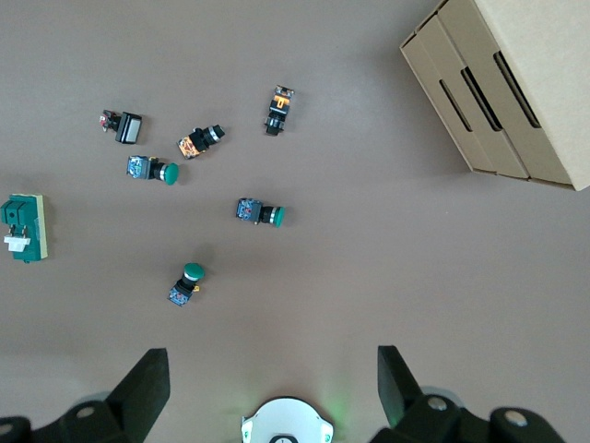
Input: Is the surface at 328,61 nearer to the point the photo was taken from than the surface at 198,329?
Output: Yes
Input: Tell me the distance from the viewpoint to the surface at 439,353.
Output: 0.687 m
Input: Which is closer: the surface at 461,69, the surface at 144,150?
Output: The surface at 461,69
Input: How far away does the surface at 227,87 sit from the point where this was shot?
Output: 0.595 m
